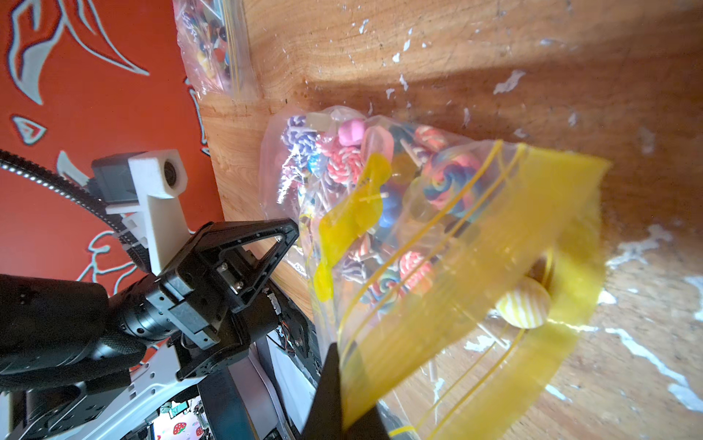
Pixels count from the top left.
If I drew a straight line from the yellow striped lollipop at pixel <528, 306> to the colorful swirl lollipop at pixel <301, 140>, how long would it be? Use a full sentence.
The estimated distance from the colorful swirl lollipop at pixel <301, 140> to the yellow striped lollipop at pixel <528, 306> is 6.5 inches.
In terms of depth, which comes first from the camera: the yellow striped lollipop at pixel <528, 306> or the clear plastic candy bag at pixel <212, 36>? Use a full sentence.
Checking the yellow striped lollipop at pixel <528, 306> against the clear plastic candy bag at pixel <212, 36>, the one with less depth is the yellow striped lollipop.
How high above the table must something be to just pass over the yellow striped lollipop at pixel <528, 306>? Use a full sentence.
Measured up from the table, the highest point of the yellow striped lollipop at pixel <528, 306> is at 0.9 inches.
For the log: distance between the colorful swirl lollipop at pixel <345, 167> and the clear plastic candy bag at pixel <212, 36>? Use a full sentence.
The direct distance between the colorful swirl lollipop at pixel <345, 167> and the clear plastic candy bag at pixel <212, 36> works out to 10.6 inches.
